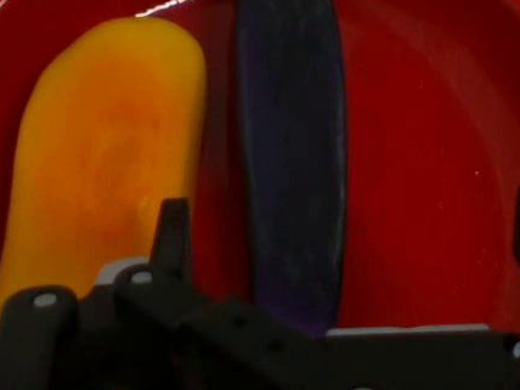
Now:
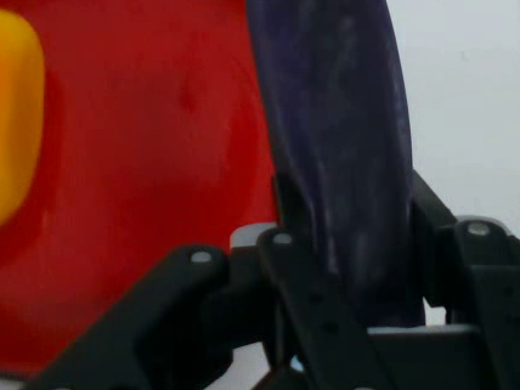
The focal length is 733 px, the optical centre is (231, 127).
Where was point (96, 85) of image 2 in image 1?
hidden
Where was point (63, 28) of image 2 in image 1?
[230, 46]
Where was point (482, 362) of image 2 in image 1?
on the gripper
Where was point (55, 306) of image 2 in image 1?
out of view
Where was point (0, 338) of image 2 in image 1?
out of view
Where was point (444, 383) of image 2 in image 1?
on the gripper
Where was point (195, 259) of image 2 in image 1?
on the gripper
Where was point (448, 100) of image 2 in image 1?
out of view
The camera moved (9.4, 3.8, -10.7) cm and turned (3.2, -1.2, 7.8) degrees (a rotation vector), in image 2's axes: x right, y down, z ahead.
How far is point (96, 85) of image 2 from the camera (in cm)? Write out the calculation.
Match in image 1: hidden, so can't triangulate
Depth by eye: about 39.2 cm
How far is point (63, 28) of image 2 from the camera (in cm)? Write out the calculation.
Match in image 1: (230, 46)
Lens distortion: small
Corrected for the turn = (230, 46) rotated by (-3.2, 1.2, -7.8) degrees = (237, 87)
Shift in x = 237 - 63 = 174 px
Pixels from centre = 237 - 231 = 6 px
Depth = (focal length * move right - pixels from centre * move ahead) / shift = (733 * 9.4 - 6 * (-10.7)) / 174 = (6890.2 - (-64.2)) / 174 = 6954.4 / 174 = 40.0 cm
